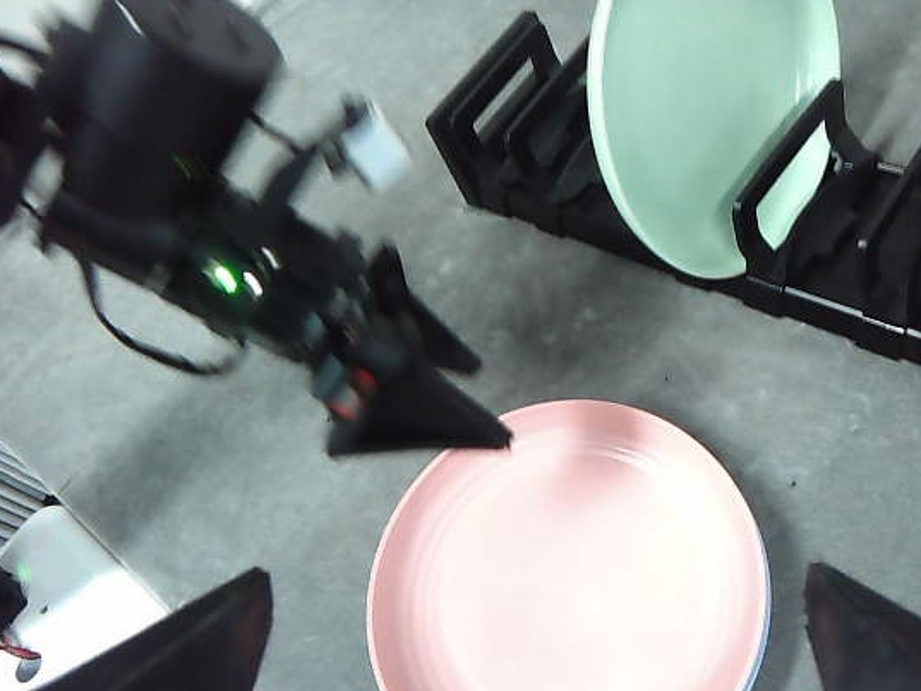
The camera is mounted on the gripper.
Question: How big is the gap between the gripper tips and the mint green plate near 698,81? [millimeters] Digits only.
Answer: 375

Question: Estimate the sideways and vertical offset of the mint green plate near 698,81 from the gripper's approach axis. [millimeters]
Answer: right by 87 and up by 84

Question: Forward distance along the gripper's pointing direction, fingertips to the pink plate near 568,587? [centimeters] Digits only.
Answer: 24

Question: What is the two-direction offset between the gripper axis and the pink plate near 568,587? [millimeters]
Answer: right by 15 and down by 161

